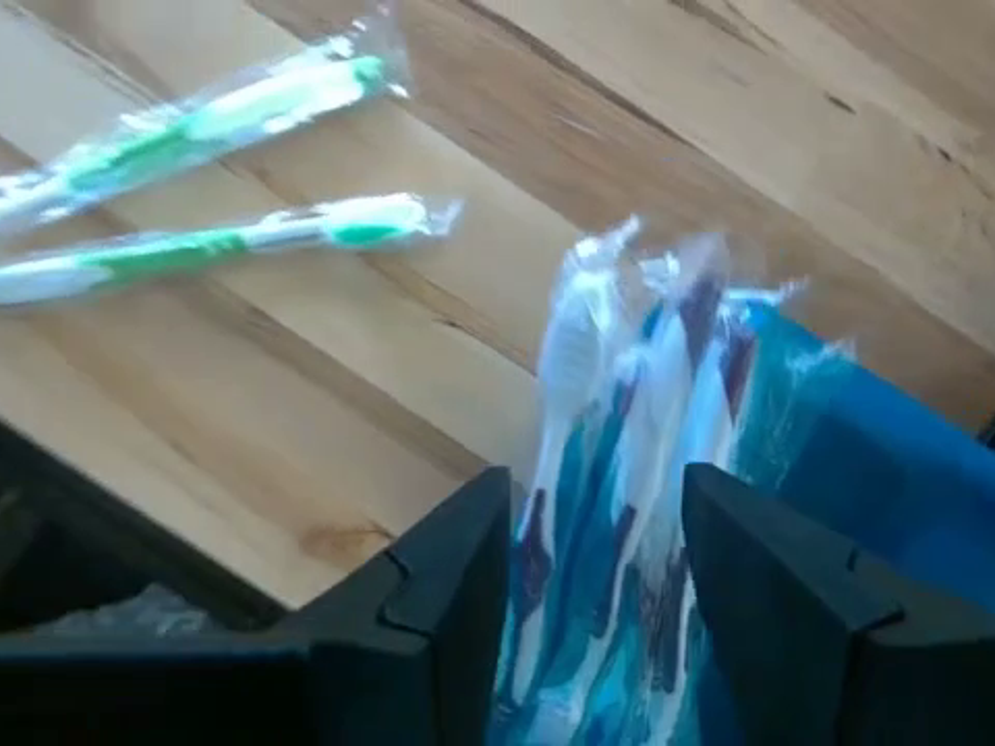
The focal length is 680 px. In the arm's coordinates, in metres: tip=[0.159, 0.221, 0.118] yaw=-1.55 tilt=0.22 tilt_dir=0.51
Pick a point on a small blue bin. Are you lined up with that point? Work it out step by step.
Small blue bin: pixel (904, 498)
Going straight down, the gripper lands at: (612, 419)
Gap right in the image ≈ 0.075 m
Gap up in the image ≈ -0.024 m
Image right, in the arm's axes = (cos(yaw), sin(yaw)) = (cos(-1.55), sin(-1.55)) = (0.021, -1.000)
Image up, in the arm's axes = (-sin(yaw), cos(yaw)) = (1.000, 0.021)
Move = gap right · image right + gap up · image up = 0.075 · (0.021, -1.000) + (-0.024) · (1.000, 0.021) = (-0.022, -0.076) m
New position = tip + move = (0.159, 0.221) + (-0.022, -0.076) = (0.137, 0.145) m
Distance to move = √((-0.022)² + (-0.076)²) = 0.079 m
Lined up (within 0.02 m)? 0.079 ≥ 0.02, so no
